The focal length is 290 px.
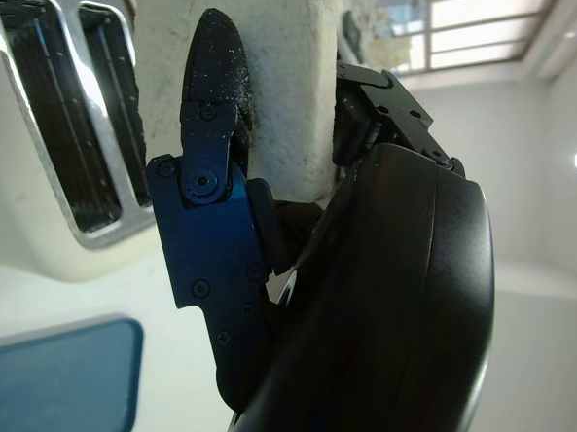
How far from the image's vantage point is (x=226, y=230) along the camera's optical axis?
0.076m

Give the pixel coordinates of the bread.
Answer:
(285, 88)

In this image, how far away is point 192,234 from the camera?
0.075 m

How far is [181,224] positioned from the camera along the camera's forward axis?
0.248 feet

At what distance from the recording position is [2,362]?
267mm

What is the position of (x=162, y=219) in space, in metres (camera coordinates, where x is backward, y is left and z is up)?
(-0.075, 0.032, -0.001)

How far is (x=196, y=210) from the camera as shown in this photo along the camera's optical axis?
7.6cm

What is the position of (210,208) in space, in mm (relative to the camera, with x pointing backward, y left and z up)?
(-76, 20, 2)

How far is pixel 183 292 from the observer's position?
0.075 meters

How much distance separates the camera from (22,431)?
0.285 m

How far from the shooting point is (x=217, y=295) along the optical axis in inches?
2.94

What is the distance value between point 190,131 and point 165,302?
44.4cm
